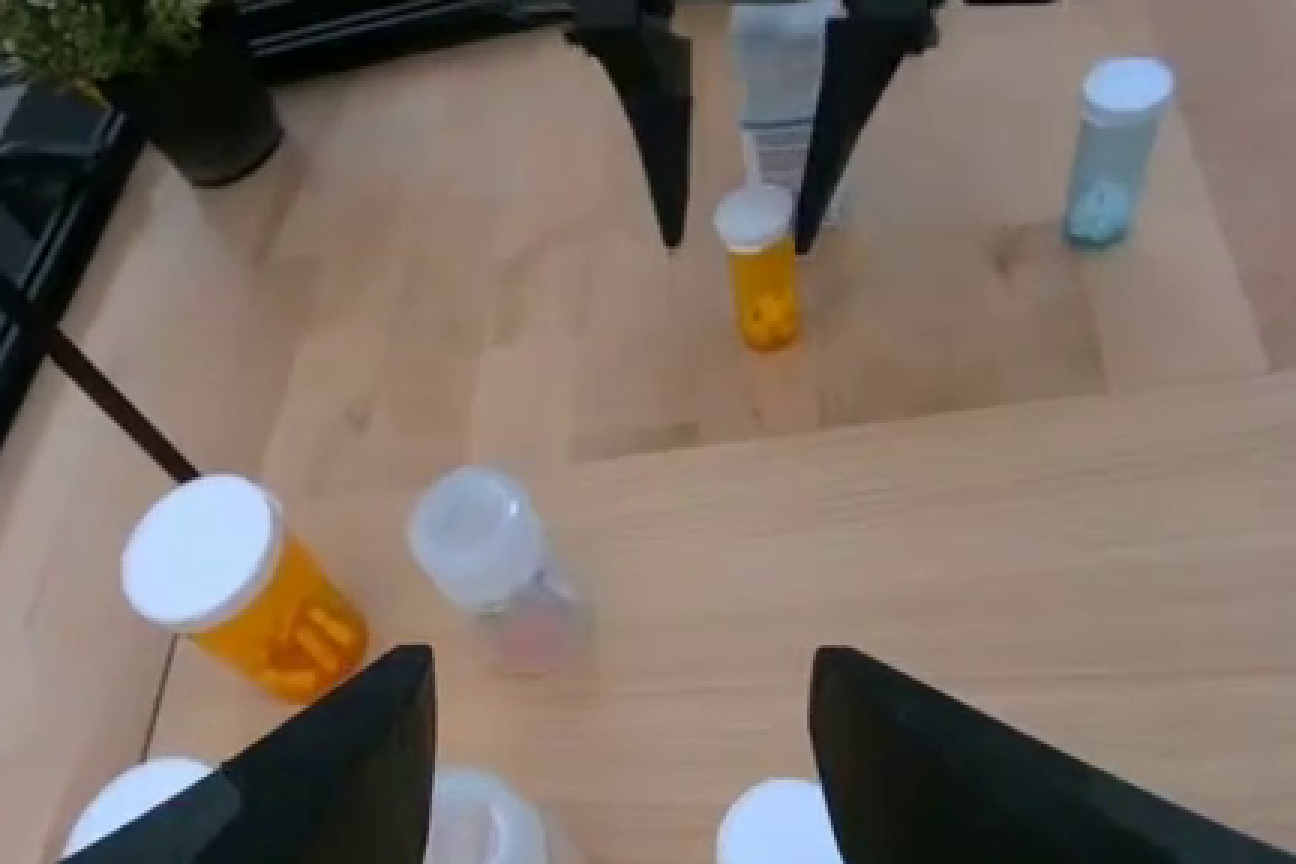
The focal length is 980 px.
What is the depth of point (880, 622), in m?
0.260
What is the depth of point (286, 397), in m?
0.444
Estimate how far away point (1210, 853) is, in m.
0.062
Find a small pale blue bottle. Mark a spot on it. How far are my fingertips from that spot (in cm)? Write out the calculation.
Where the fingertips would meet: at (628, 703), depth: about 11.0 cm
Small pale blue bottle: at (1126, 85), depth: about 31.0 cm
Ahead = object depth - fingertip depth = 31.0 - 11.0 = 20.0 cm
Right of the fingertips: about 17.9 cm
Down from the fingertips: about -16.4 cm
Straight-line distance = sqrt(ahead^2 + right^2 + down^2) = sqrt(20.0^2 + 17.9^2 + (-16.4)^2) = 31.5 cm
